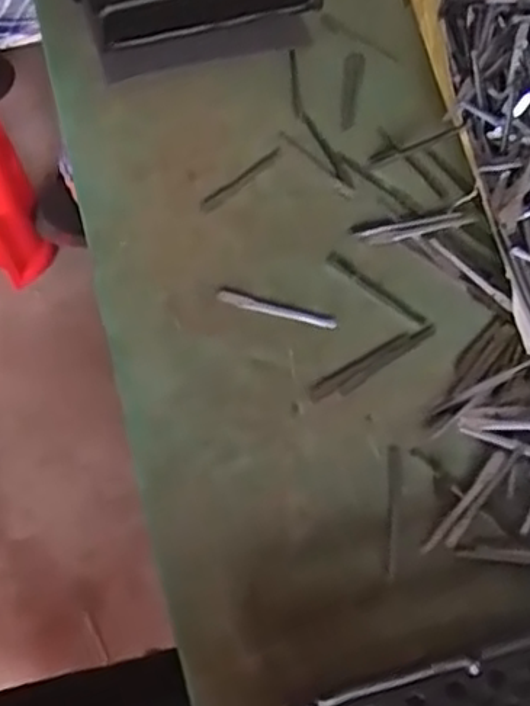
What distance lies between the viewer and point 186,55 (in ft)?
1.909

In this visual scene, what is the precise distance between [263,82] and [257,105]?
2.0 cm

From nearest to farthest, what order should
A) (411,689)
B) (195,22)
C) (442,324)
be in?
1. (411,689)
2. (442,324)
3. (195,22)

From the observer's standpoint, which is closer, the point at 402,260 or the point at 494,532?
the point at 494,532

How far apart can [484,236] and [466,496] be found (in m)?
0.163

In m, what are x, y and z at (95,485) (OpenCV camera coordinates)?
(-0.207, 0.160, 1.074)

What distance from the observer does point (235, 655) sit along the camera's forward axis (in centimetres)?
42.4

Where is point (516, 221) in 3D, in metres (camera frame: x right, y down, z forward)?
(0.146, -0.077, 0.512)

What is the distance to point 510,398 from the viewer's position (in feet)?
1.574

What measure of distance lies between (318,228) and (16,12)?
16.55 inches

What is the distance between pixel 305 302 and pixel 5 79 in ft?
2.721

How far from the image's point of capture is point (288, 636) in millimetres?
429

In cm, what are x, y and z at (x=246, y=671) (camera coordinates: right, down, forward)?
(-0.9, 14.7, 42.1)

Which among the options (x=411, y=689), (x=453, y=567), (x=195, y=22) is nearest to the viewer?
(x=411, y=689)

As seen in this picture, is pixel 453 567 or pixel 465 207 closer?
pixel 453 567

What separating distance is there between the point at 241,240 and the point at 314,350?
0.279ft

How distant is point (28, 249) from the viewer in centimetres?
118.0

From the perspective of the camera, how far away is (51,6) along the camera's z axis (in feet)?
2.066

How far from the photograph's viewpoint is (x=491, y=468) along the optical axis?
0.463m

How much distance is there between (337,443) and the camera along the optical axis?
1.553 ft

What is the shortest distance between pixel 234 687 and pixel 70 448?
713 millimetres

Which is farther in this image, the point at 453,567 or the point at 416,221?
the point at 416,221

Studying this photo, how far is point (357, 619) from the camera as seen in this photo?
432mm
